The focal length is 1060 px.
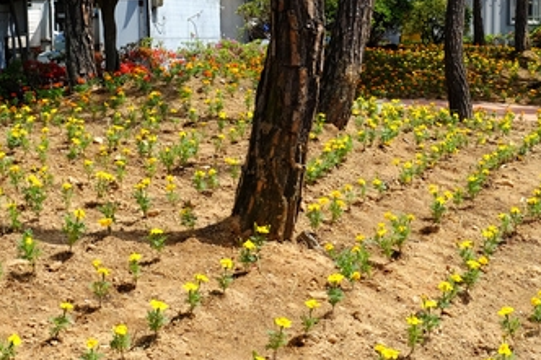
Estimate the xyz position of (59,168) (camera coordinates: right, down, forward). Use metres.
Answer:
(-1.45, -0.08, 7.23)

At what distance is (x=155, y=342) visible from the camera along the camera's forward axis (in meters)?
4.57

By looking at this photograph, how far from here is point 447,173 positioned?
881cm

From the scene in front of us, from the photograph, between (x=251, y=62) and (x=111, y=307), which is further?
(x=251, y=62)

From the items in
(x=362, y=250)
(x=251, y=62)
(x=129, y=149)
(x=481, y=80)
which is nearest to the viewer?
(x=362, y=250)

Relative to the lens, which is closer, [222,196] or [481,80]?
[222,196]

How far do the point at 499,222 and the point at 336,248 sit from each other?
5.99ft

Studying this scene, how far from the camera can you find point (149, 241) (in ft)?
19.0

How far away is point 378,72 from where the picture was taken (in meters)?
19.5

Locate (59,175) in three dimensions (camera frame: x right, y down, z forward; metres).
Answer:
(-1.42, -0.03, 7.07)

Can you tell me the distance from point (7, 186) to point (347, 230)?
2167 mm

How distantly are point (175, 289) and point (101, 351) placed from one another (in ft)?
2.59

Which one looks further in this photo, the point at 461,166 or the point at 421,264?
the point at 461,166

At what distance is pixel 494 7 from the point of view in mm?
33047

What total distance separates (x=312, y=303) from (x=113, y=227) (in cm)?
166

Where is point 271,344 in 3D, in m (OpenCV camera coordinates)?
(0.00, 0.72, 4.62)

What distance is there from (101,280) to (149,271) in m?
0.46

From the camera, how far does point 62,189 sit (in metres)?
6.45

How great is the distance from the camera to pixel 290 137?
5.96 metres

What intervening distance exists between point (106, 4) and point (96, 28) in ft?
14.7

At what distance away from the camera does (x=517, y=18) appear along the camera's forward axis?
2125 cm

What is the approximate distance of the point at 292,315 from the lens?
512 centimetres

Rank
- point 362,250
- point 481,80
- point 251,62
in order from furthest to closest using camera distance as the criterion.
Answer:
point 481,80 → point 251,62 → point 362,250
